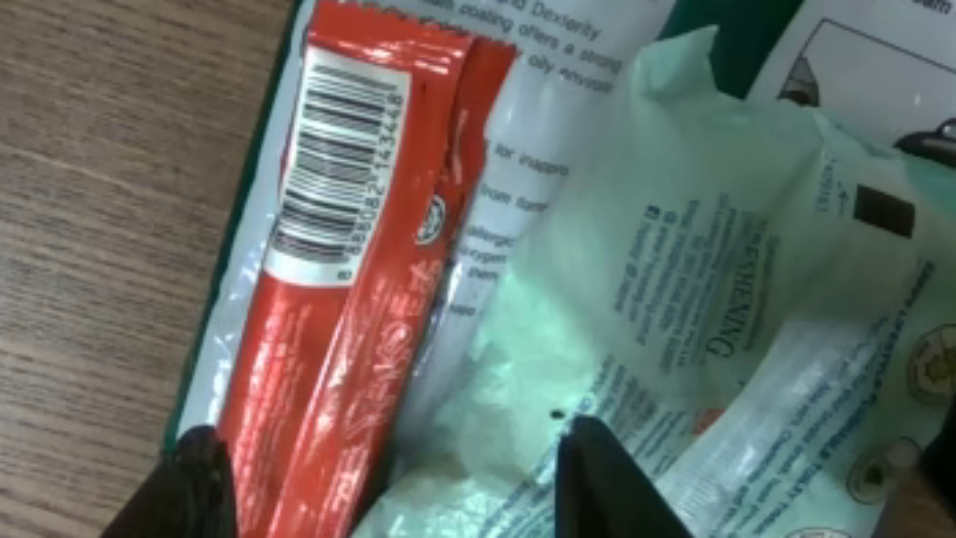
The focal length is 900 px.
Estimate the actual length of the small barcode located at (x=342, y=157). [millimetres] 33 millimetres
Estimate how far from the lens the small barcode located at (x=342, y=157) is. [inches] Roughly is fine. 5 inches
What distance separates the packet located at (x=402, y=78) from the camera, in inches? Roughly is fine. 5 inches
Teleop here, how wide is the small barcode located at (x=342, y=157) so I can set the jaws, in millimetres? 15 millimetres
